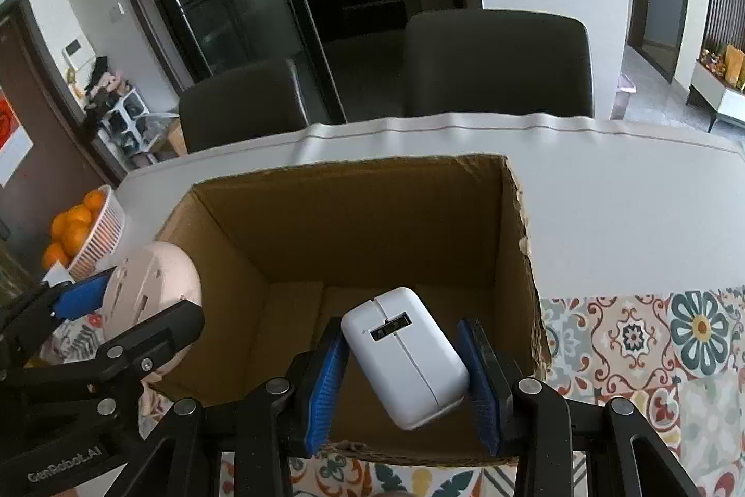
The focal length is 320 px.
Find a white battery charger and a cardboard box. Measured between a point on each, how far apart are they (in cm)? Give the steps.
White battery charger: pixel (416, 374), depth ≈ 8.9 cm
Cardboard box: pixel (292, 247), depth ≈ 25.4 cm
Offset in the image plane ≈ 10.1 cm
Depth offset = 25.4 − 8.9 = 16.5 cm
Total distance = √(offset in the image plane² + depth offset²) = √(10.1² + 16.5²) = 19.3 cm
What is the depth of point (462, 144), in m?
0.415
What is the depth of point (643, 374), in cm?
20.5
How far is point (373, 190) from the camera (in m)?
0.190
